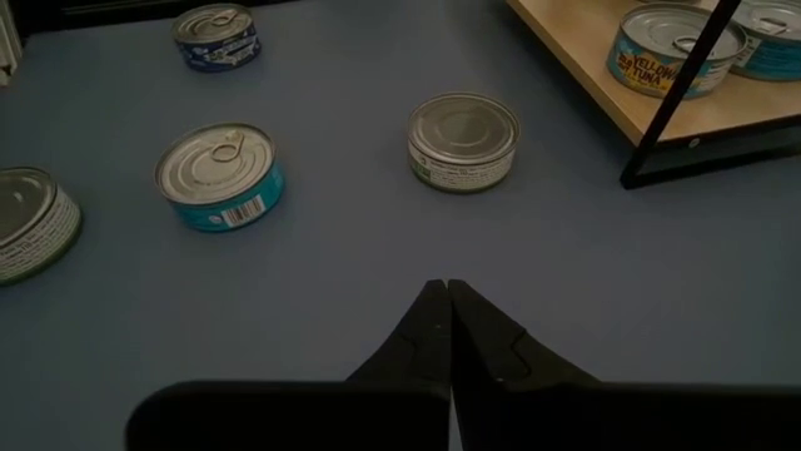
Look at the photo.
**Please work out how wide the silver-lidded can near (x=463, y=124) is. Answer in inches.**
Approx. 3.1 inches

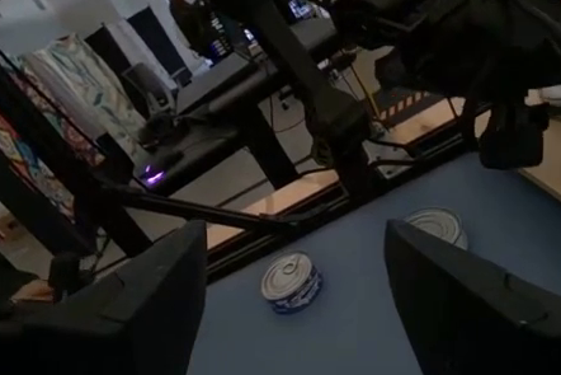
**Please work out how wide the blue-labelled tin near (x=293, y=277) is. Answer in inches.**
Approx. 3.0 inches

